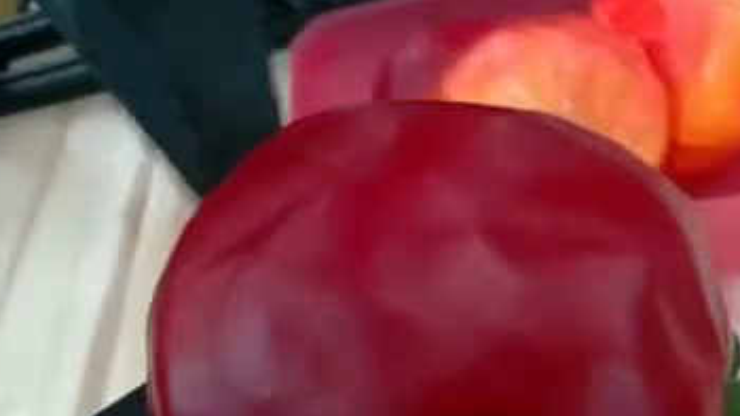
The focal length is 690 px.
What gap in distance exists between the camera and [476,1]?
298mm

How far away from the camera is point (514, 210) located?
62 millimetres

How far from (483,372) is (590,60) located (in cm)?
18.2

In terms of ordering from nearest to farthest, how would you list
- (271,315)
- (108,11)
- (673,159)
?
(271,315) → (108,11) → (673,159)

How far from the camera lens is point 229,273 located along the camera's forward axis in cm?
6.4

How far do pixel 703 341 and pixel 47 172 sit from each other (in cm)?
42.9

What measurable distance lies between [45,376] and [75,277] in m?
0.06

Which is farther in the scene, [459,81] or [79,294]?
[79,294]

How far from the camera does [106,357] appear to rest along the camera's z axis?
33.1cm

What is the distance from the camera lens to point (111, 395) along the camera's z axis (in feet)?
1.04

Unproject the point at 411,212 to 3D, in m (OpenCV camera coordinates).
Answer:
(0.004, 0.000, 0.062)

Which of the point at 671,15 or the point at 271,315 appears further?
the point at 671,15

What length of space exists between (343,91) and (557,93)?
4.66 inches

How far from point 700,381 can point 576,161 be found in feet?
0.08

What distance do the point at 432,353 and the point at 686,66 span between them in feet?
0.70

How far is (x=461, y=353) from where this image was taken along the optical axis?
56 mm

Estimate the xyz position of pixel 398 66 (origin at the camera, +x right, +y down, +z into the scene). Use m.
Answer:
(0.011, -0.057, 0.284)

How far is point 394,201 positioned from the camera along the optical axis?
0.06 metres

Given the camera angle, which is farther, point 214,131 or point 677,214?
point 214,131

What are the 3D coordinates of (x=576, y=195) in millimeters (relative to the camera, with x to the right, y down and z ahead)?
(19, -1, 65)

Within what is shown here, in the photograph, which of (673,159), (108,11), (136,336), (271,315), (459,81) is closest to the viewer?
(271,315)

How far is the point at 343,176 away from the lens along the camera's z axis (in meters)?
0.07

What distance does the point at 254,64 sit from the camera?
9.9cm
